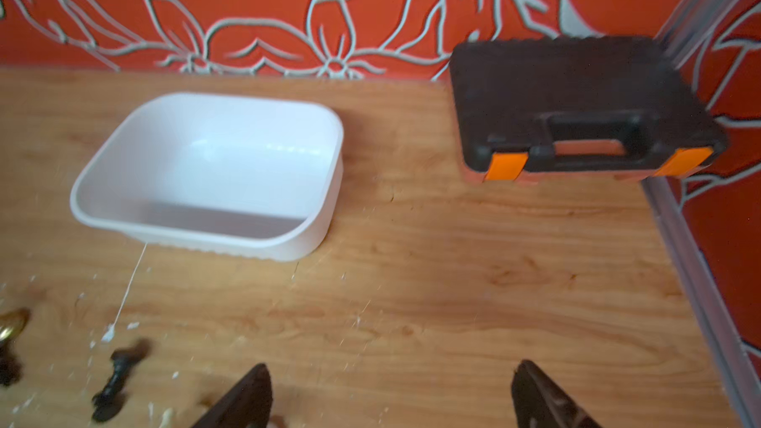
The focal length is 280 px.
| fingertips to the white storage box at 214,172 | 35.7cm |
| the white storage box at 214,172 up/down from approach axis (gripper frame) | down by 2.4cm |
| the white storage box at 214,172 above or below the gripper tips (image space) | above |
